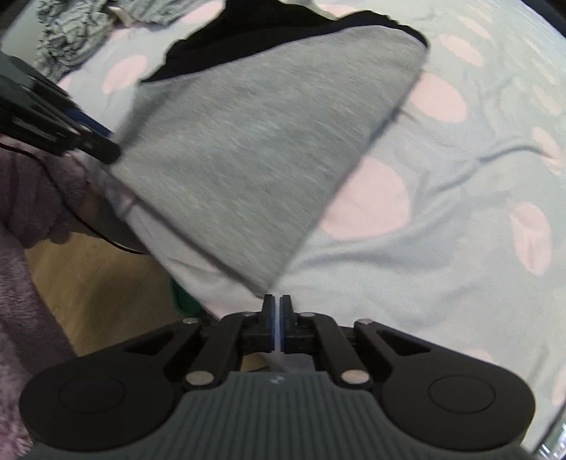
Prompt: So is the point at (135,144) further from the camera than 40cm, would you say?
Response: nope

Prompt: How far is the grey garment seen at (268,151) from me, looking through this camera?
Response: 18.1cm

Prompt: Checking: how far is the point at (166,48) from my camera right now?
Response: 23.6cm

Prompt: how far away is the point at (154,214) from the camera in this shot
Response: 18.6cm

